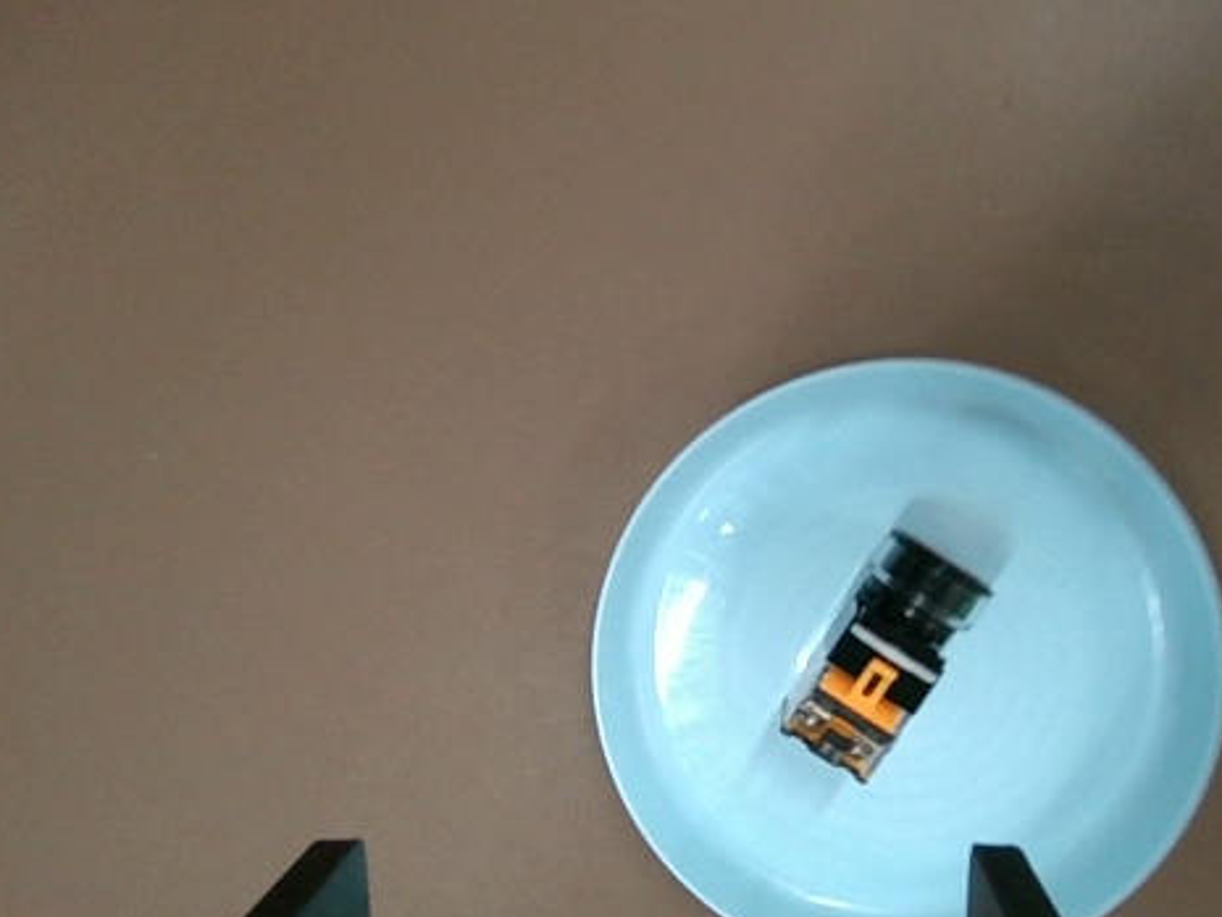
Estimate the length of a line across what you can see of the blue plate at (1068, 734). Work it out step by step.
Actual span ≈ 18.6 cm
Edges: (611, 772), (1207, 557)
Span in pixels = √((1207 − 611)² + (772 − 557)²) = 634 px
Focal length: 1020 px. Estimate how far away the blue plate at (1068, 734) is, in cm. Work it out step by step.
Depth = focal length × actual span ÷ span in pixels = 1020 × 18.6 ÷ 634 = 29.9 cm
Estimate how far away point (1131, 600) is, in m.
0.299
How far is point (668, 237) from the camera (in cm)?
31.0
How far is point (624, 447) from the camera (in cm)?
31.8
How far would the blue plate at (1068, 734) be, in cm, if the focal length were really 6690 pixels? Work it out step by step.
Depth = focal length × actual span ÷ span in pixels = 6690 × 18.6 ÷ 634 = 196.3 cm
